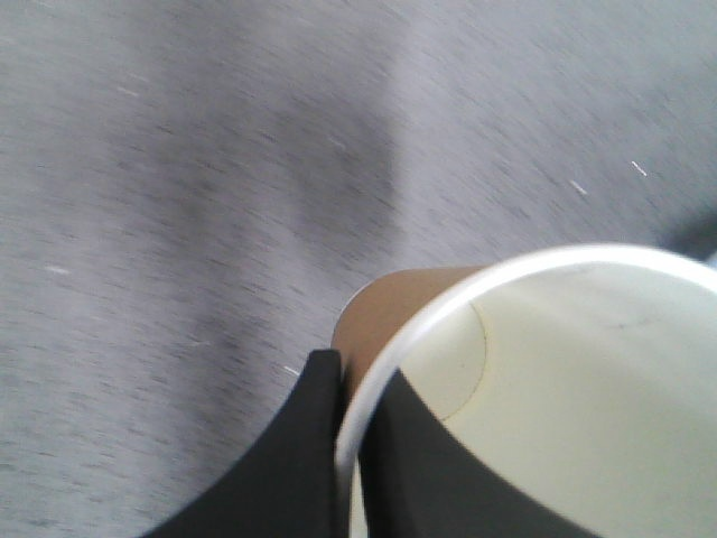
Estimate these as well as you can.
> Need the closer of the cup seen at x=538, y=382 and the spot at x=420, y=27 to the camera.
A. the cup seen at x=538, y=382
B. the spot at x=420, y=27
A.
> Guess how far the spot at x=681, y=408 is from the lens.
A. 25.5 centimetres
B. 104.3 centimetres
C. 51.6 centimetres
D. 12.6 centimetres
D.
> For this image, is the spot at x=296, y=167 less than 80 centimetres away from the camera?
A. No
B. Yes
B.
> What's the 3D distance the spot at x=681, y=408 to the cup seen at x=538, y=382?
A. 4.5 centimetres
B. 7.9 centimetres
A.
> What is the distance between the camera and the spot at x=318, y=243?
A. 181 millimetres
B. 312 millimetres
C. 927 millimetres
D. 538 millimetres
B.
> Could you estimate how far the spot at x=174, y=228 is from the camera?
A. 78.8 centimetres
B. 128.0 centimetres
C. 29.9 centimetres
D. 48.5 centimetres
C.
